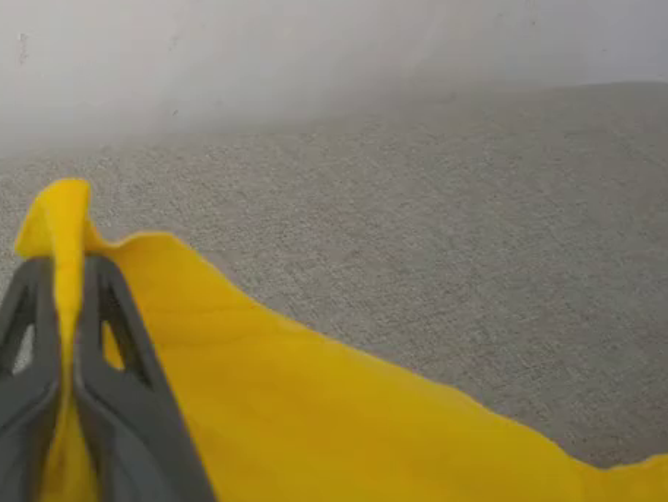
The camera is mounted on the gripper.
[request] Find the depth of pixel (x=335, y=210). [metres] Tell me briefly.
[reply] The z-distance from the camera to pixel (x=335, y=210) is 0.364 metres.
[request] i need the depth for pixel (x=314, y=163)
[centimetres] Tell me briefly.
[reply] The depth of pixel (x=314, y=163) is 38.8 centimetres.
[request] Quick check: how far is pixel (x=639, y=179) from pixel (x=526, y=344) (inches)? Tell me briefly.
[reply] Going straight from pixel (x=639, y=179) to pixel (x=526, y=344) covers 6.9 inches.
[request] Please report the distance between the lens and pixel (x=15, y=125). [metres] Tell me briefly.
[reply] Pixel (x=15, y=125) is at a depth of 0.444 metres.
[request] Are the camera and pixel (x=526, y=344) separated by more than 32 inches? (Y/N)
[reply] N
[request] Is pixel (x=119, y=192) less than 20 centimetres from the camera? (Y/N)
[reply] N
